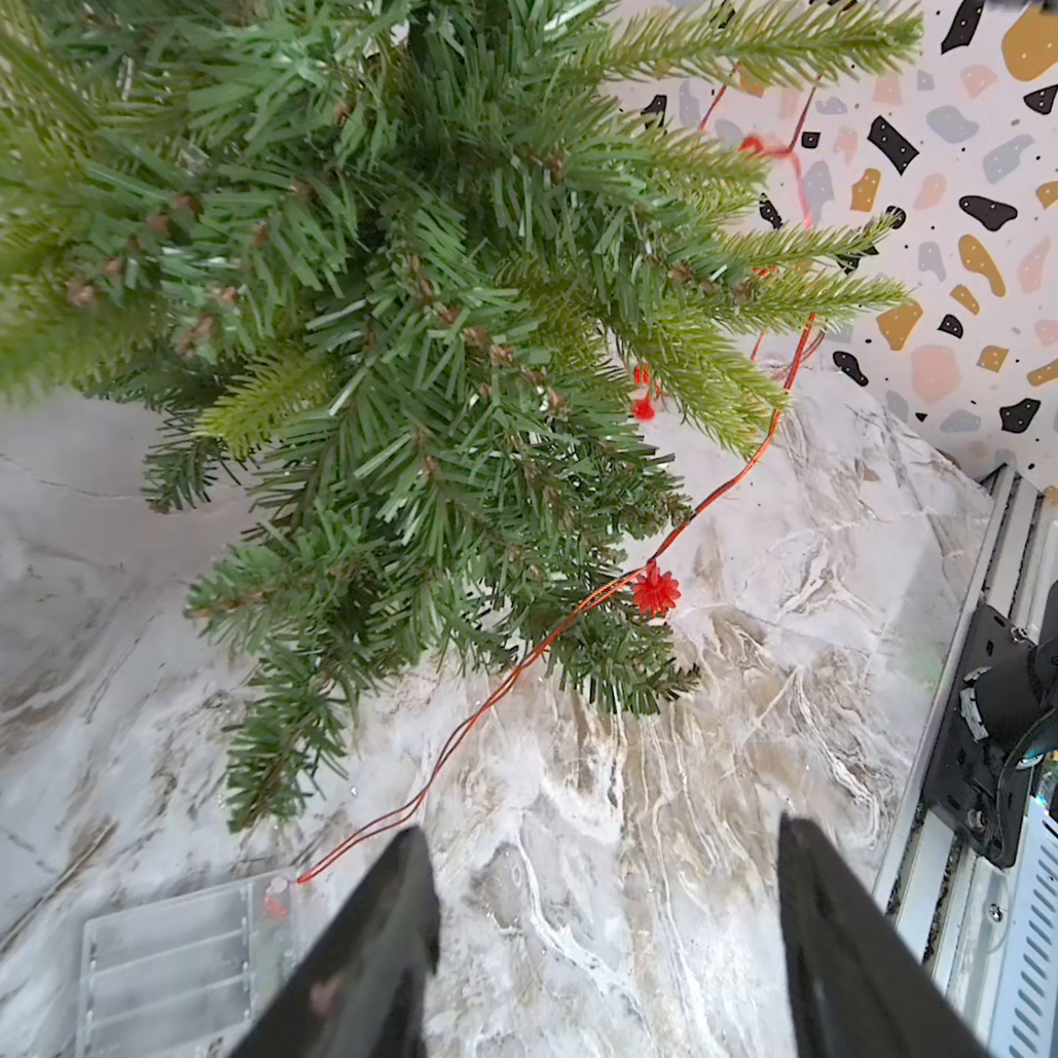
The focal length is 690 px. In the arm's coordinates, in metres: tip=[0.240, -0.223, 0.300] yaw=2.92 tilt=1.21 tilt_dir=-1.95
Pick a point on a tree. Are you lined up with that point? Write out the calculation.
Tree: at (320, 216)
Where the gripper would land if lowered straight down: (370, 1025)
Gap right in the image ≈ -0.070 m
Gap up in the image ≈ 0.125 m
Image right, in the arm's axes = (cos(yaw), sin(yaw)) = (cos(2.92), sin(2.92)) = (-0.976, 0.220)
Image up, in the arm's axes = (-sin(yaw), cos(yaw)) = (-0.220, -0.976)
Move = gap right × image right + gap up × image up = -0.070 × (-0.976, 0.220) + 0.125 × (-0.220, -0.976) = (0.041, -0.137) m
Target = tip + move = (0.240, -0.223) + (0.041, -0.137) = (0.281, -0.360) m
Distance to move = √(0.041² + (-0.137)²) = 0.143 m
Lined up (within 0.02 m)? 0.143 ≥ 0.02, so no
